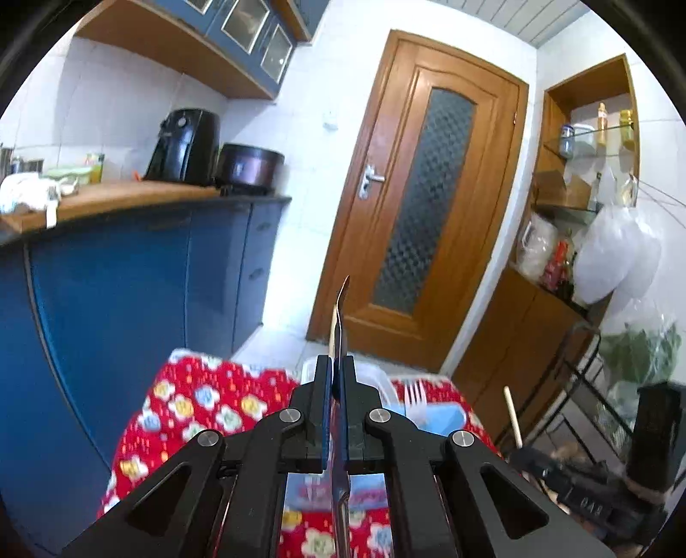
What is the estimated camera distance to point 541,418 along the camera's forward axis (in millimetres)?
612

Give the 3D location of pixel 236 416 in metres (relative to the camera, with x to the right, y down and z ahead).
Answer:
(-0.148, 0.177, 0.336)

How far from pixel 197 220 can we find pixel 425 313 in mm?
1248

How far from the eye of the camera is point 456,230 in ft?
4.199

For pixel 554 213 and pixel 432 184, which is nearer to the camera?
pixel 554 213

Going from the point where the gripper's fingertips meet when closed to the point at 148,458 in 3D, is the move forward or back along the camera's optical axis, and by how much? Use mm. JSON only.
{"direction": "forward", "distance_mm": 85}

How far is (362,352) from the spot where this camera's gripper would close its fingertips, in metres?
1.494

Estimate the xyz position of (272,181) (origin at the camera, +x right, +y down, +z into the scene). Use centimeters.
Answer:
(-29.6, -50.9, 109.7)

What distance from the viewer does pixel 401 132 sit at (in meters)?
1.142

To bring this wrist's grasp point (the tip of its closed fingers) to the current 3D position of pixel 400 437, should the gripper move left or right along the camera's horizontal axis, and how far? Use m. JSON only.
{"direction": "right", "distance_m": 0.019}

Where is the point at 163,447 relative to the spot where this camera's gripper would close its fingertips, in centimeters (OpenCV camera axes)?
(-21.8, 15.8, 10.6)

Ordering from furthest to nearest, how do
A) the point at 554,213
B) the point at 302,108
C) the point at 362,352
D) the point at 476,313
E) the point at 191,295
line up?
1. the point at 362,352
2. the point at 476,313
3. the point at 302,108
4. the point at 554,213
5. the point at 191,295

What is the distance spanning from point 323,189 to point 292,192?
0.169 m

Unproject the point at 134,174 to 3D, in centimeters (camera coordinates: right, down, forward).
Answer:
(-78.0, -45.7, 71.5)

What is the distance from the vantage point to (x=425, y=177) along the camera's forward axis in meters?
1.213

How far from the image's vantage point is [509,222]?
1.194 meters

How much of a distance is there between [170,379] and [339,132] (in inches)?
51.40

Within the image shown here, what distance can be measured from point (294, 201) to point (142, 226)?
38.96 inches

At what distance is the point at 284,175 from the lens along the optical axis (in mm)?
1292

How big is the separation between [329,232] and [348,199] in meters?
0.202

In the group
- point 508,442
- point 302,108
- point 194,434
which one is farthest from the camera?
point 302,108

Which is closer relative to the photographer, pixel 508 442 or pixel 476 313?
pixel 508 442

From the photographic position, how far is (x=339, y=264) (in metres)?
1.418

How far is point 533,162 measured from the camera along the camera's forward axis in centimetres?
100.9

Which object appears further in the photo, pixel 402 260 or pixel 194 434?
pixel 402 260

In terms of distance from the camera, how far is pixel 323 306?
4.961 ft

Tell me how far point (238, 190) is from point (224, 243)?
0.327 meters
